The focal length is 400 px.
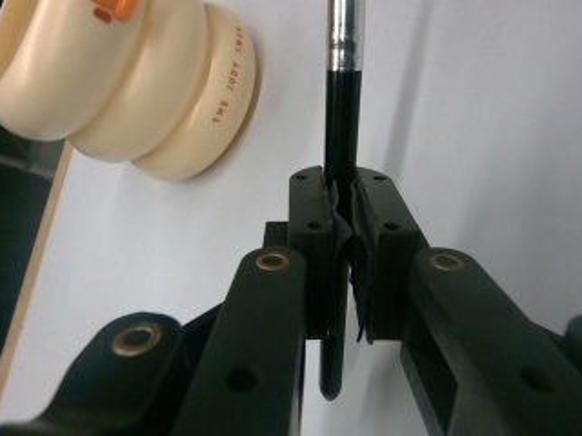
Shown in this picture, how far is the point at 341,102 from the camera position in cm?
9.2

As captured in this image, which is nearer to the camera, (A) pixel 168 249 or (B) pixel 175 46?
(B) pixel 175 46

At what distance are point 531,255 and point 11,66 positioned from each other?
0.194m

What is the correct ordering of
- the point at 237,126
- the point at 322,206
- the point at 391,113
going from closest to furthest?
1. the point at 322,206
2. the point at 391,113
3. the point at 237,126

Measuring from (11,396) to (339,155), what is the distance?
417 mm

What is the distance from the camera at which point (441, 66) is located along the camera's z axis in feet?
0.472

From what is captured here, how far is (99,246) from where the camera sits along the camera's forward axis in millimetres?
307

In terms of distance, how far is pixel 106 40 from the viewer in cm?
15.2

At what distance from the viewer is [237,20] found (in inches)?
8.12

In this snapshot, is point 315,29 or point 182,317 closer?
point 315,29

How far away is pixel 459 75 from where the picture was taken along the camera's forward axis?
5.45 inches

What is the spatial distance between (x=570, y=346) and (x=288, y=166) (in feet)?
0.476

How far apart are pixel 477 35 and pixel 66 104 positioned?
0.159m

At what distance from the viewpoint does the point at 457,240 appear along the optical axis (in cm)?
12.8

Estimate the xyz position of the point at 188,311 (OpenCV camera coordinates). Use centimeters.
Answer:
(-5.5, 5.1, 21.7)

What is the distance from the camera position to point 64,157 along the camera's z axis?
461 millimetres

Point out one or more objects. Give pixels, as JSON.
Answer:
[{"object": "bright metal band", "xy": [344, 44]}]

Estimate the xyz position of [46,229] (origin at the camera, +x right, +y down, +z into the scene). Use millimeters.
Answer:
(-246, 12, 408)
